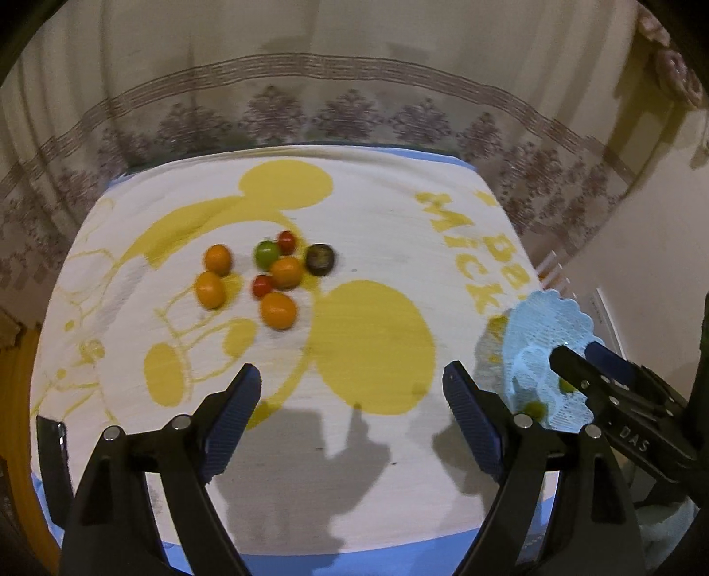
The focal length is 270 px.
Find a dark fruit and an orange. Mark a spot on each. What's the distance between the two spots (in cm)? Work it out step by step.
Dark fruit: at (318, 254), depth ≈ 31.5 cm
Orange: at (279, 313), depth ≈ 26.9 cm
Difference across the image ≈ 7.3 cm
Depth difference = 31.5 - 26.9 = 4.6 cm
Distance = sqrt(difference across the image^2 + depth difference^2) = sqrt(7.3^2 + 4.6^2) = 8.6 cm
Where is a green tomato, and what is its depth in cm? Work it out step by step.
Position in the image: (266, 253)
Opposite edges: (257, 264), (276, 242)
Size in pixels = sqrt((276 - 257)^2 + (264 - 242)^2) = 29 px
Actual size ≈ 3.4 cm
Distance = focal length * actual size / size in pixels = 270 * 3.4 / 29 = 31.7 cm
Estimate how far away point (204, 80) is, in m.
0.32
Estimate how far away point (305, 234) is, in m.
0.35
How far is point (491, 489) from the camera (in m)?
0.21
